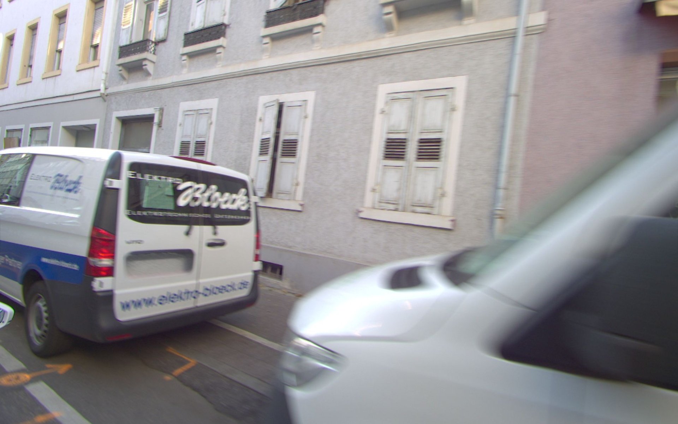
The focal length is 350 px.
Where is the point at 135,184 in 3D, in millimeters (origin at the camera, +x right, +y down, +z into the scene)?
(-1691, -294, 2869)

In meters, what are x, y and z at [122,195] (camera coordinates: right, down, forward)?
(-1.75, -0.20, 2.80)

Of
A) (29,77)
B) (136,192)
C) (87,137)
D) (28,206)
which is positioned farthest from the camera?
(29,77)

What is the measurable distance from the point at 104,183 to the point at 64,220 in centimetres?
54

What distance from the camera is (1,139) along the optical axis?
557 inches

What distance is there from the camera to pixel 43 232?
3.03 meters

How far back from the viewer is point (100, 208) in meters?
2.64

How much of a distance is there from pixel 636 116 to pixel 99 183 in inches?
130

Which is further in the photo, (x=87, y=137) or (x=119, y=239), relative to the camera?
(x=87, y=137)

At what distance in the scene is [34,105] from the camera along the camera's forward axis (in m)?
12.6

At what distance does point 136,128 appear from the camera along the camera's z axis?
384 inches

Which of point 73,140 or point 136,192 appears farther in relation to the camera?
point 73,140

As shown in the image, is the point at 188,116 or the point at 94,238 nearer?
the point at 94,238

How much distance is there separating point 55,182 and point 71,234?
73cm

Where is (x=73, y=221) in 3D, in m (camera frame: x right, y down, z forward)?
(-2.15, 0.00, 2.81)

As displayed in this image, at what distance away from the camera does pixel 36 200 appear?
10.8ft

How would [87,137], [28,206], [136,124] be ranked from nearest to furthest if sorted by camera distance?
[28,206], [136,124], [87,137]

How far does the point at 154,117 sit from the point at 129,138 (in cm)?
193

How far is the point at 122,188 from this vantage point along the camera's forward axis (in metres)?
2.81

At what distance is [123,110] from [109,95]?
0.88 metres

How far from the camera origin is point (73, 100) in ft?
36.2

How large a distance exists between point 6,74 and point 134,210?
742 inches

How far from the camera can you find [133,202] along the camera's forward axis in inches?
114
